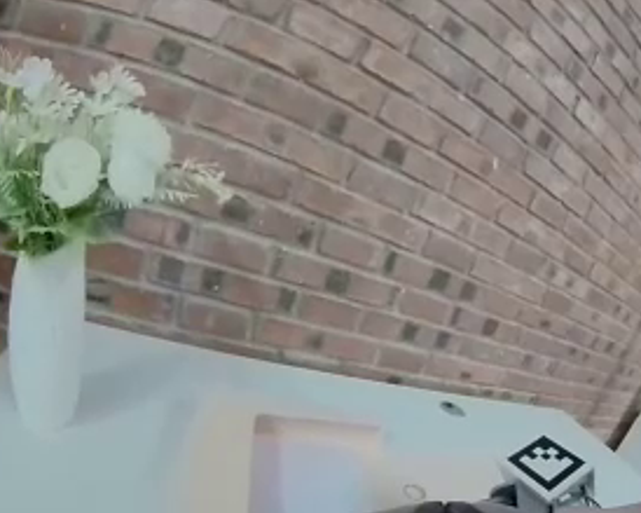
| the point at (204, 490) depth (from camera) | 25 cm |
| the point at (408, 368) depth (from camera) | 69 cm |
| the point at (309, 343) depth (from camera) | 64 cm |
